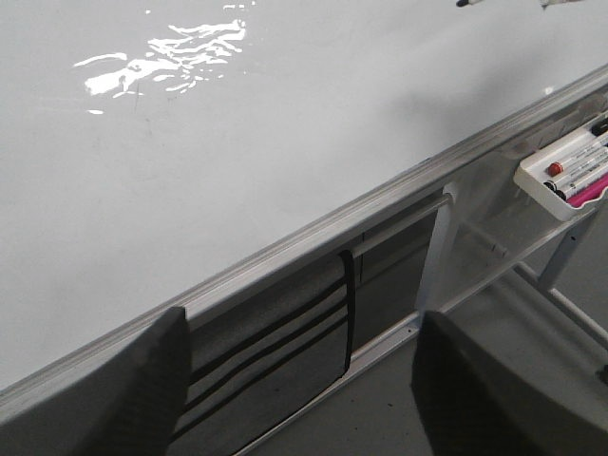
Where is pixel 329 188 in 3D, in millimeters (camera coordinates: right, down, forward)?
(18, -15, 344)

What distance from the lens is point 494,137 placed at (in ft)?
1.311

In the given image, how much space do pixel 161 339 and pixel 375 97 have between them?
0.940 ft

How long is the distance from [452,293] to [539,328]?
2.077 ft

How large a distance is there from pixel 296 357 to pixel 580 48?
0.414 meters

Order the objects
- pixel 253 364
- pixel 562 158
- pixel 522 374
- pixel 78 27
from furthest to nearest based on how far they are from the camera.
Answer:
pixel 522 374 > pixel 562 158 > pixel 253 364 > pixel 78 27

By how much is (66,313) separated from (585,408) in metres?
1.171

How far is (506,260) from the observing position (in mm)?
788

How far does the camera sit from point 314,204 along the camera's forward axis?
0.341m

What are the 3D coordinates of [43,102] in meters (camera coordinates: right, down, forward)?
(-0.140, -0.057, 0.254)

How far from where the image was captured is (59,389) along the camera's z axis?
283 mm

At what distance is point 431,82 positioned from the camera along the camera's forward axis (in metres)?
0.363

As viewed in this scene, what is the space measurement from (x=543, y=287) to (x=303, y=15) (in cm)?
112.0

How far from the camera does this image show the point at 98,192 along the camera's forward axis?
0.274 meters

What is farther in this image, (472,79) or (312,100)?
(472,79)

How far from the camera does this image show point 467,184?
0.500 metres

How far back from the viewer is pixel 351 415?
1069 millimetres

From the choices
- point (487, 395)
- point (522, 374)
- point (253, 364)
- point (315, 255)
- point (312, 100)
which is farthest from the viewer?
point (522, 374)

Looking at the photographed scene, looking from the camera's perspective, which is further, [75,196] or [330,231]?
[330,231]

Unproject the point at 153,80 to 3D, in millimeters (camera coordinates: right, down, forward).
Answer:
(-89, -76, 277)

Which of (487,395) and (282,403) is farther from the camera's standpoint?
(282,403)

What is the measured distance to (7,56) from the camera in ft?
0.799

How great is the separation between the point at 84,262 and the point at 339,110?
0.194 m
